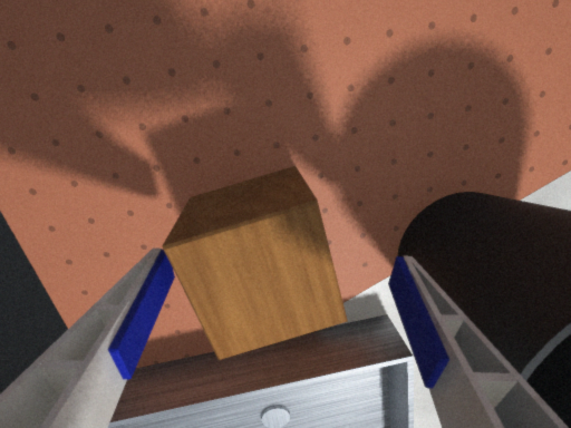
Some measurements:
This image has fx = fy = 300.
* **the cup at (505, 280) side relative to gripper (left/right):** right
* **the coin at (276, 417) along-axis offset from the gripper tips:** 0.7 centimeters
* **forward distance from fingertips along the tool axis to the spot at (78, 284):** 2.2 centimeters
